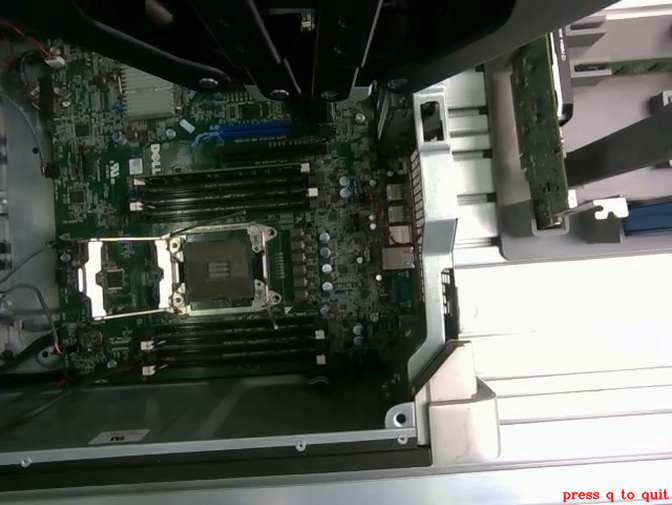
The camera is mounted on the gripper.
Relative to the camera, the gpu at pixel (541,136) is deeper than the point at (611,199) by 6 cm.
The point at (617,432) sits 36 cm from the camera.
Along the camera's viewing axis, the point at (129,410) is 29 cm out.
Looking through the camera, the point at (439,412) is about 20 cm away.
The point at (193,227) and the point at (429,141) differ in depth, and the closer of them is the point at (429,141).
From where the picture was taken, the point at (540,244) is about 36 cm away.
